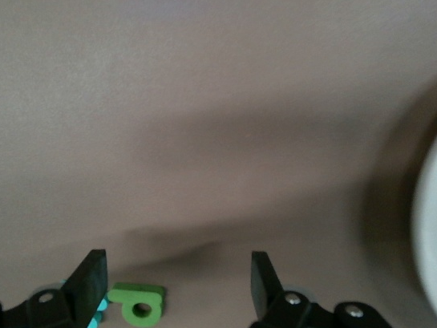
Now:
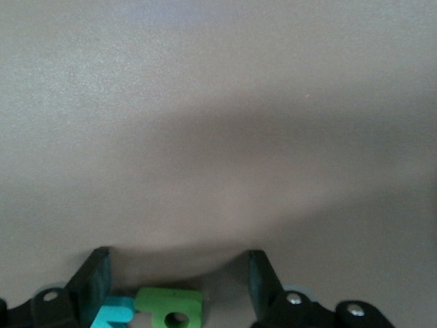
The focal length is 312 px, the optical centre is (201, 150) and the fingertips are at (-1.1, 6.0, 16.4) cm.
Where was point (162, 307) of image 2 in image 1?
[130, 298]
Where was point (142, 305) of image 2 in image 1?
[114, 297]
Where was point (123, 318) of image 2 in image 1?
[99, 307]
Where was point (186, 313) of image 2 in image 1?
[149, 304]
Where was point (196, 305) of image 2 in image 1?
[158, 297]
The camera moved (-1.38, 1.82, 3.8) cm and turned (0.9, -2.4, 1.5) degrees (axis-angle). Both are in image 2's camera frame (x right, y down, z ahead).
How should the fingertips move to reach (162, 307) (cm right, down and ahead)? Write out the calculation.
Match in image 1: (130, 298)
Lens distortion: small
Corrected for the turn = (130, 298) rotated by (-0.9, 2.4, -1.5) degrees = (147, 304)
Disparity in x = 147 - 162 = -15 px
Pixels from centre = 147 - 201 = -54 px
Depth = (focal length · move right - pixels from centre · move ahead) / disparity = (312 · (-1.38) - (-54) · 3.8) / (-15) = (-430.56 - (-205.2)) / (-15) = -225.36 / (-15) = 15.0 cm
Right of the camera = (x - centre x) · depth / focal length = (162 - 201) · 15.0 / 312 = -1.9 cm
Down from the camera = (y - centre y) · depth / focal length = (307 - 150) · 15.0 / 312 = 7.5 cm
From the fingertips = (right, down, depth) - fingertips = (-1.9, 7.5, 15.0) - (-1.1, 6.0, 16.4) = (-0.8, 1.5, -1.4) cm
Would closing now pinch that exact spot? maybe
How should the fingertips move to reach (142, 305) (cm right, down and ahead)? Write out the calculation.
Match in image 1: (114, 297)
Lens distortion: small
Corrected for the turn = (114, 297) rotated by (-0.9, 2.4, -1.5) degrees = (131, 304)
Disparity in x = 131 - 142 = -11 px
Pixels from centre = 131 - 201 = -70 px
Depth = (focal length · move right - pixels from centre · move ahead) / disparity = (312 · (-1.38) - (-70) · 3.8) / (-11) = (-430.56 - (-266)) / (-11) = -164.56 / (-11) = 15.0 cm
Right of the camera ≈ -2.9 cm
Down from the camera ≈ 7.6 cm
From the fingertips = (right, down, depth) - fingertips = (-2.9, 7.6, 15.0) - (-1.1, 6.0, 16.4) = (-1.8, 1.6, -1.4) cm
Would closing now pinch that exact spot? maybe
